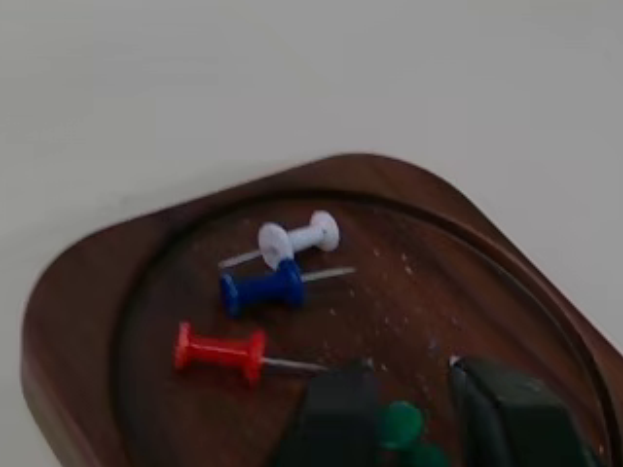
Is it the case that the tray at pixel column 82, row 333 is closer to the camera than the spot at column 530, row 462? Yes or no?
no
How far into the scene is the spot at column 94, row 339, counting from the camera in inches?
about 5 inches
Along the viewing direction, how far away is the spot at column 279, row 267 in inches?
about 5 inches
